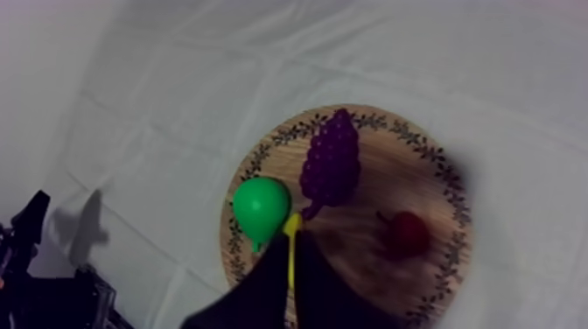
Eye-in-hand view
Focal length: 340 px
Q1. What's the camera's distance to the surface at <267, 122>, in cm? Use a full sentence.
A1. The surface at <267, 122> has a depth from the camera of 46.2 centimeters.

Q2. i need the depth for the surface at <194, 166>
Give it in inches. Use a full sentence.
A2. The range from the camera to the surface at <194, 166> is 19.3 inches.

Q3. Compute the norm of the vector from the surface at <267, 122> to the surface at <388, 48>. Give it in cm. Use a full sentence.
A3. The actual distance between the surface at <267, 122> and the surface at <388, 48> is close to 19.4 centimeters.

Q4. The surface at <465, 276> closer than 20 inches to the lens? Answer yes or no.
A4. yes

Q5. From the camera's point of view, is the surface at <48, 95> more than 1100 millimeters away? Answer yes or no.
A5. no

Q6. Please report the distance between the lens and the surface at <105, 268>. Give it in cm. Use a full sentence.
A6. The surface at <105, 268> is at a depth of 50.9 centimeters.

